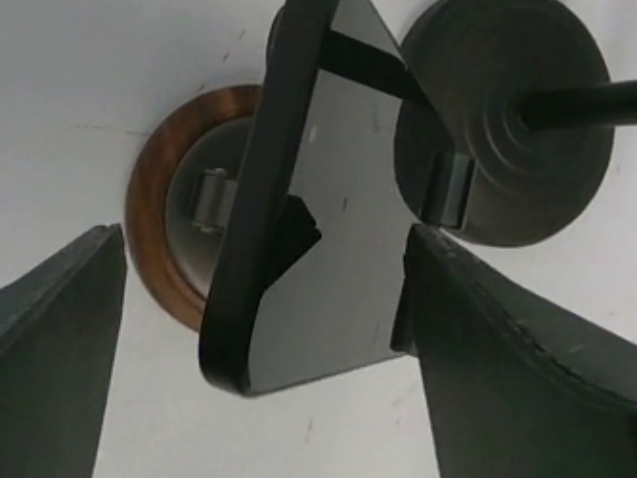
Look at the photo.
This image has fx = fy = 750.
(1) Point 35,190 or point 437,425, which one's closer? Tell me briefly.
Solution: Point 437,425 sits closer.
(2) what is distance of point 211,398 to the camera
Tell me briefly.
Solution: Point 211,398 sits about 27.6 cm away.
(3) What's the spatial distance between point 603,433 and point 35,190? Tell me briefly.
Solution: approx 21.2 cm
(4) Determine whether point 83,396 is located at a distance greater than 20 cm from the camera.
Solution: no
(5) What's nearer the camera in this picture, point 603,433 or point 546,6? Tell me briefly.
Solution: Should be point 603,433.
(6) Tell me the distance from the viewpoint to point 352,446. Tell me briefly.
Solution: Its depth is about 30.5 cm.
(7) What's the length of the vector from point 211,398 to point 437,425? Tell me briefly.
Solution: I'd say 15.8 cm.
